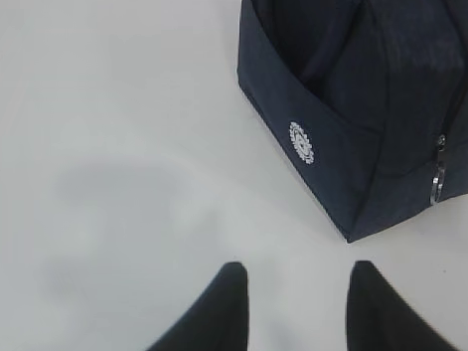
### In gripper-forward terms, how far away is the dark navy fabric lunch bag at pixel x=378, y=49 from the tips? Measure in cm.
17.7

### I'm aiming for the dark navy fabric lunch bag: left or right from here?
right

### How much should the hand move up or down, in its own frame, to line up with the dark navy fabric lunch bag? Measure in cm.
up: 3.7

